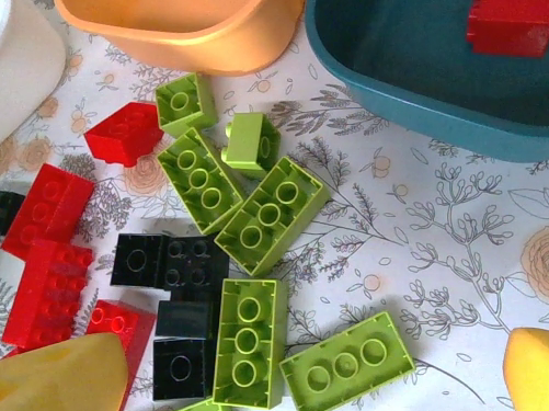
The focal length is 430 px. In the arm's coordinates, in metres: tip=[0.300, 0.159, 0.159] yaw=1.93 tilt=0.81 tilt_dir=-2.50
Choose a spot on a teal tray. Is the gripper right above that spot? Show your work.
Teal tray: at (449, 120)
Where the gripper would land: (388, 344)
Offset right in the image ≈ 0.040 m
Offset up in the image ≈ 0.092 m
Image right, in the arm's axes = (cos(yaw), sin(yaw)) = (cos(1.93), sin(1.93)) = (-0.352, 0.936)
Image up, in the arm's axes = (-sin(yaw), cos(yaw)) = (-0.936, -0.352)
Move = offset right × image right + offset up × image up = 0.040 × (-0.352, 0.936) + 0.092 × (-0.936, -0.352) = (-0.100, 0.005) m
Goal = tip + move = (0.300, 0.159) + (-0.100, 0.005) = (0.200, 0.164) m
Distance to move = √((-0.100)² + 0.005²) = 0.100 m
Lined up (within 0.02 m)? 0.100 ≥ 0.02, so no
